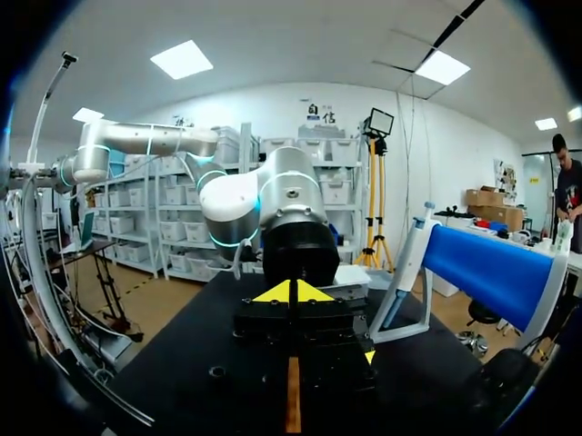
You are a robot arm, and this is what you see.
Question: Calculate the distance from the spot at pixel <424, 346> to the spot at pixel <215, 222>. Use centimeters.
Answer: 48 cm

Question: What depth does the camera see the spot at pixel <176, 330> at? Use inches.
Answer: 13 in

